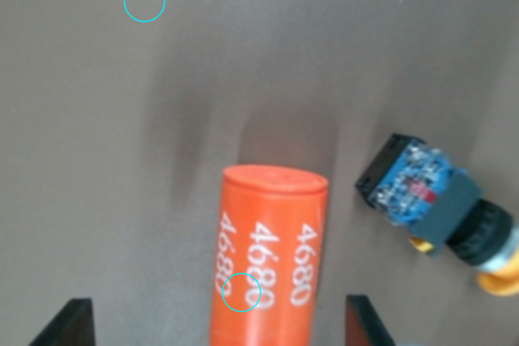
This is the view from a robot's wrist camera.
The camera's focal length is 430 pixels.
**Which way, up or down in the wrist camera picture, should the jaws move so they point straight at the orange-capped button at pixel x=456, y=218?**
Should be up.

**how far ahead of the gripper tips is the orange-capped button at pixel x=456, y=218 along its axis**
0.7 in.

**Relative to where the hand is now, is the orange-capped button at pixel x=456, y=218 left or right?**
Easy: right.

